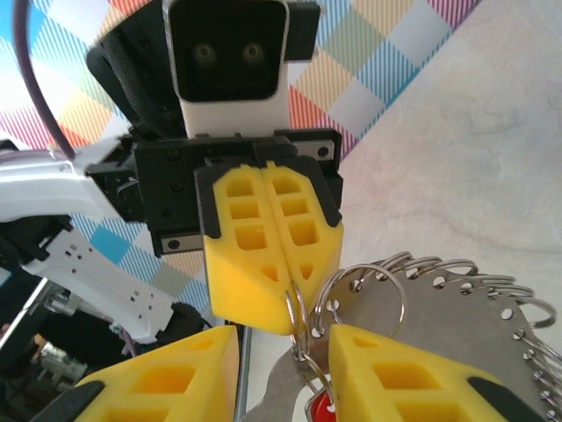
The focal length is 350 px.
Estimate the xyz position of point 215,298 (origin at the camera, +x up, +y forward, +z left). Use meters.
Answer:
(-0.030, 0.120, 0.021)

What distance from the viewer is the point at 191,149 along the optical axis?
5.83 inches

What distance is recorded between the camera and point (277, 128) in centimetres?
16.3

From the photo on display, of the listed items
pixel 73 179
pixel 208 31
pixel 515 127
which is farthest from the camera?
pixel 515 127

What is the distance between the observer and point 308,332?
0.10m

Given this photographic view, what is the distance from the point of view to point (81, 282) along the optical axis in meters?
0.44

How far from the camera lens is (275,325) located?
0.358 feet

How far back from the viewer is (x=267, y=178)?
0.14m

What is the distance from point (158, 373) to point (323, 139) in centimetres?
13.6

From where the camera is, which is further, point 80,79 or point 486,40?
point 80,79

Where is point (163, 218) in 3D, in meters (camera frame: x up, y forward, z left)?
(-0.003, 0.165, 0.054)

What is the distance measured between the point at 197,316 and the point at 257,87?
0.49 meters

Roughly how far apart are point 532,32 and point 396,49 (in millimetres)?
282

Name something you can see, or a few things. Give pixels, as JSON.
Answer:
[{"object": "keyring", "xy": [405, 307]}, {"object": "key", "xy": [321, 410]}]

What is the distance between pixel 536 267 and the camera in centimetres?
24.2

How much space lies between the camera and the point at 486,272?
27.3 cm

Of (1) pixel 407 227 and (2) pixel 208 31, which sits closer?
(2) pixel 208 31

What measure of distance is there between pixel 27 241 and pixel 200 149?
36.3 cm
